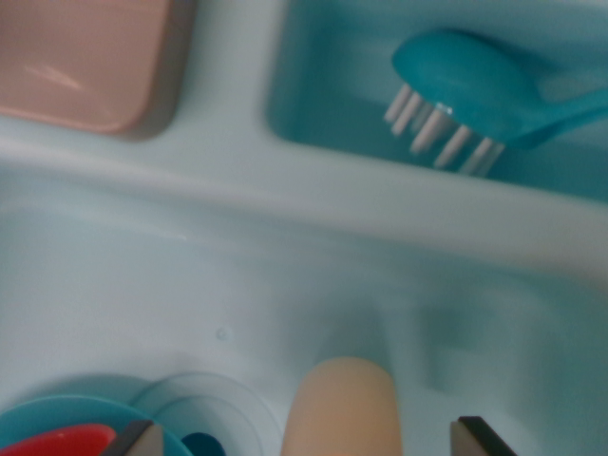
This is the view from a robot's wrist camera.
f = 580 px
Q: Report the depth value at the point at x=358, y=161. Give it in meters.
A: 0.124 meters
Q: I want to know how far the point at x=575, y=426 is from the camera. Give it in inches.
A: 6.0 inches
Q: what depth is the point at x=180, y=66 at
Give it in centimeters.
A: 12.2 centimeters
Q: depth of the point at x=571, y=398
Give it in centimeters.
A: 15.9 centimeters
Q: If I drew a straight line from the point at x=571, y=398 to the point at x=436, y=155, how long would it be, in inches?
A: 3.1 inches
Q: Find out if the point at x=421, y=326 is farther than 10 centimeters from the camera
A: yes
